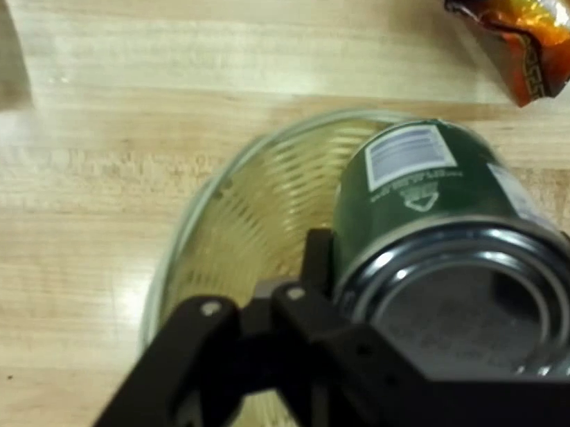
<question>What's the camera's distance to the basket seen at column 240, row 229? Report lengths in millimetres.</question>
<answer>Approx. 200 millimetres.</answer>
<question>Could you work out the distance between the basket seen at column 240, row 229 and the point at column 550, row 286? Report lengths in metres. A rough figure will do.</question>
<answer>Approx. 0.12 metres.</answer>
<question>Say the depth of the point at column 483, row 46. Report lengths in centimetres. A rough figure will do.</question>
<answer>Approx. 19 centimetres.</answer>
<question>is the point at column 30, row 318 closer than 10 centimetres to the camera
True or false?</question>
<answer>False.</answer>
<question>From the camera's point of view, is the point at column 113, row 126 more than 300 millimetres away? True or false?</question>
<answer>False.</answer>
